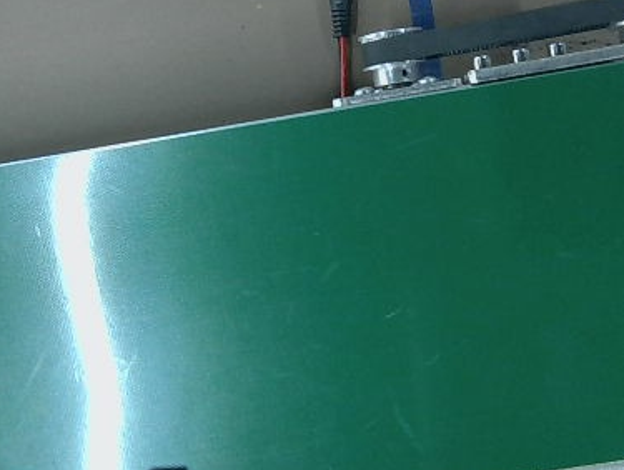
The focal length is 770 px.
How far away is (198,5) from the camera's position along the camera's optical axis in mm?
357

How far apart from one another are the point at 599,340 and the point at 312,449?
12.0 centimetres

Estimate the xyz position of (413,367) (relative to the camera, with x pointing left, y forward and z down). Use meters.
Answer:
(-0.040, 0.302, 0.052)

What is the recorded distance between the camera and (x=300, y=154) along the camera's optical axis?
11.63 inches

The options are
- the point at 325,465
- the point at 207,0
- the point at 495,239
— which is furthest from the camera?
the point at 207,0

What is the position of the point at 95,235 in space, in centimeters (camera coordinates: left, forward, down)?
(8.5, 31.2, 0.0)

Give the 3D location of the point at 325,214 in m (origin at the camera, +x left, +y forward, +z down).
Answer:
(-0.005, 0.298, -0.008)

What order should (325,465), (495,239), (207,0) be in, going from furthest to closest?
1. (207,0)
2. (325,465)
3. (495,239)

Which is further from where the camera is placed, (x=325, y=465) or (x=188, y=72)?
(x=188, y=72)

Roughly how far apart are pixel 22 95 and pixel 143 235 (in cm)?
11.7

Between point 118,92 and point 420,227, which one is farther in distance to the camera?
point 118,92

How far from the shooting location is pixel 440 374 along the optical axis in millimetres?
301

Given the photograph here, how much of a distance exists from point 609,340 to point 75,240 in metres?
0.212

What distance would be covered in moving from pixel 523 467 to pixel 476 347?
0.050 meters

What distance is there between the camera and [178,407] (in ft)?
1.042

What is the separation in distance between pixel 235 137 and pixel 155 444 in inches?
5.04

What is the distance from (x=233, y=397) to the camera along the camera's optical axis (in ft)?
1.029

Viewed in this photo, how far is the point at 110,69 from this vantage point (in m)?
0.367

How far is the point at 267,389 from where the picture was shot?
1.022ft

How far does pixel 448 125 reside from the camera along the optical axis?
11.26 inches

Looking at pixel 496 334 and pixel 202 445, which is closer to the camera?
pixel 496 334

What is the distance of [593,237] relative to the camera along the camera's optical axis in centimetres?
28.5

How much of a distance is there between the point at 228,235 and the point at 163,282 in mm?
33
